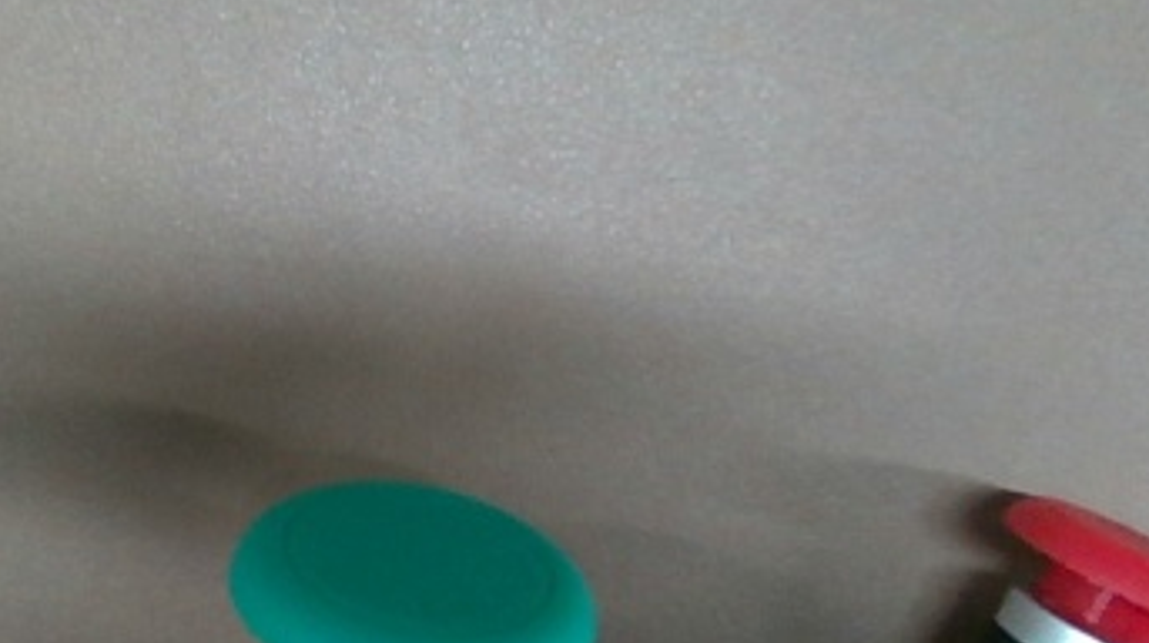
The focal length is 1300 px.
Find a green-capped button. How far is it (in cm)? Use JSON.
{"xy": [410, 597], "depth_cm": 13.6}
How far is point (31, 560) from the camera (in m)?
0.180
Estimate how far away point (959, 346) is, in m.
0.176
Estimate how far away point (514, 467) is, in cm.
17.9
